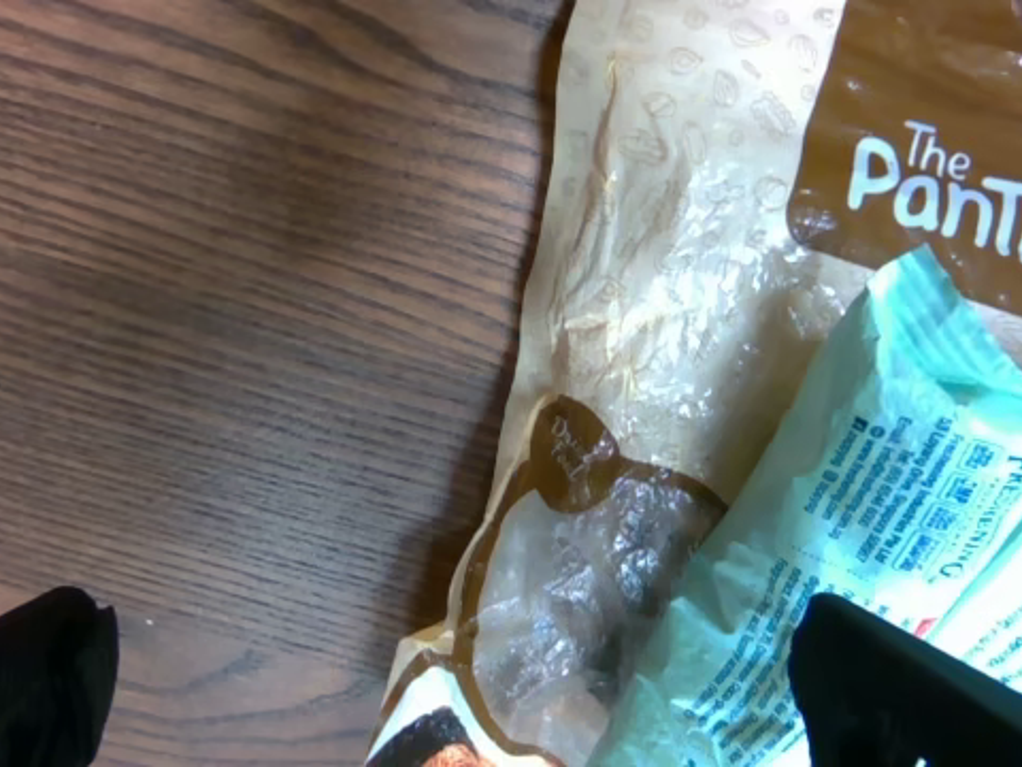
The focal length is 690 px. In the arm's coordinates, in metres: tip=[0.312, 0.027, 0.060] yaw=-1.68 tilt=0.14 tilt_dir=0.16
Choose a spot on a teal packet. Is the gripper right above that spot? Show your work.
Teal packet: at (935, 465)
Where the gripper would land: (442, 434)
Gap right in the image ~ 0.067 m
Gap up in the image ~ 0.024 m, ignoring height (the point only appears below the landing spot because of the viewpoint)
Image right, in the arm's axes = (cos(yaw), sin(yaw)) = (cos(-1.68), sin(-1.68)) = (-0.109, -0.994)
Image up, in the arm's axes = (-sin(yaw), cos(yaw)) = (0.994, -0.109)
Move = gap right * image right + gap up * image up = 0.067 * (-0.109, -0.994) + 0.024 * (0.994, -0.109) = (0.017, -0.069) m
New position = tip + move = (0.312, 0.027) + (0.017, -0.069) = (0.329, -0.042) m
Distance to move = sqrt(0.017**2 + (-0.069)**2) = 0.071 m
Lined up (within 0.02 m)? 0.071 >= 0.02, so no
